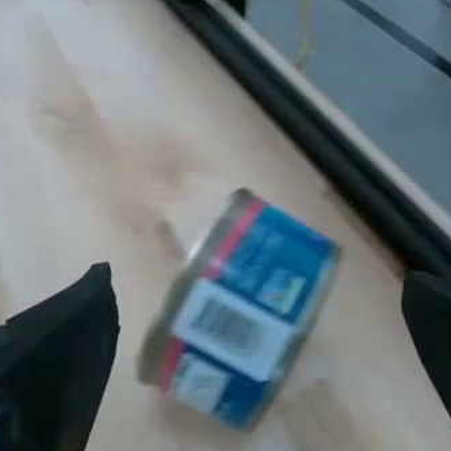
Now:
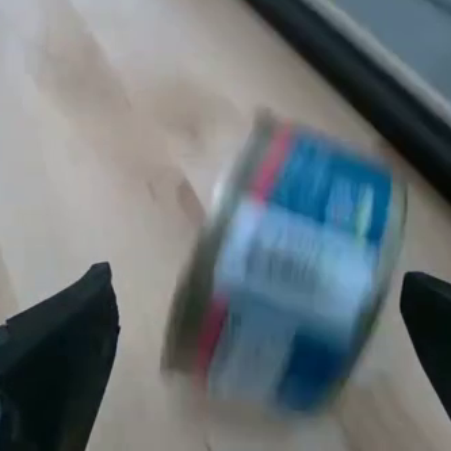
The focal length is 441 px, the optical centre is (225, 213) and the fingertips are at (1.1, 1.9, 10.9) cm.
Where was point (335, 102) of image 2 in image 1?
[293, 156]
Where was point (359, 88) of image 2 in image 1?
[313, 146]
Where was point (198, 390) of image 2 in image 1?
[162, 401]
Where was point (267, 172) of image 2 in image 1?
[234, 237]
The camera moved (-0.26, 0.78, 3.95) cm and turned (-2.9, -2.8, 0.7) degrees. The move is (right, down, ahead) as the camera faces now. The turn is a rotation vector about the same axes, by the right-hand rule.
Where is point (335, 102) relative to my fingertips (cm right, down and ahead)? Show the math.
Match in image 1: (293, 156)
Lens distortion: small
Corrected for the turn = (293, 156) rotated by (2.9, 2.8, -0.7) degrees = (315, 132)
Disparity in y = 132 − 102 = 30 px
Pixels from centre = 132 − 213 = -81 px
Depth = (focal length × move down − pixels from centre × move ahead) ÷ disparity = (441 × 0.78 − (-81) × 3.95) ÷ 30 = (343.98 − (-319.95)) ÷ 30 = 663.93 ÷ 30 = 22.1 cm
Right of the camera = (x − centre x) × depth ÷ focal length = (335 − 225) × 22.1 ÷ 441 = 5.5 cm
Down from the camera = (y − centre y) × depth ÷ focal length = (102 − 213) × 22.1 ÷ 441 = -5.6 cm
From the fingertips = (right, down, depth) − fingertips = (5.5, -5.6, 22.1) − (1.1, 1.9, 10.9) = (4.4, -7.5, 11.2) cm
Between the fingers? no
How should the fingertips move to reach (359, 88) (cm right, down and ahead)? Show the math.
Match in image 1: (313, 146)
Lens distortion: small
Corrected for the turn = (313, 146) rotated by (2.9, 2.8, -0.7) degrees = (336, 121)
Disparity in y = 121 − 88 = 33 px
Pixels from centre = 121 − 213 = -92 px
Depth = (focal length × move down − pixels from centre × move ahead) ÷ disparity = (441 × 0.78 − (-92) × 3.95) ÷ 33 = (343.98 − (-363.4)) ÷ 33 = 707.38 ÷ 33 = 21.4 cm
Right of the camera = (x − centre x) × depth ÷ focal length = (359 − 225) × 21.4 ÷ 441 = 6.5 cm
Down from the camera = (y − centre y) × depth ÷ focal length = (88 − 213) × 21.4 ÷ 441 = -6.1 cm
From the fingertips = (right, down, depth) − fingertips = (6.5, -6.1, 21.4) − (1.1, 1.9, 10.9) = (5.4, -8.0, 10.5) cm
Between the fingers? no
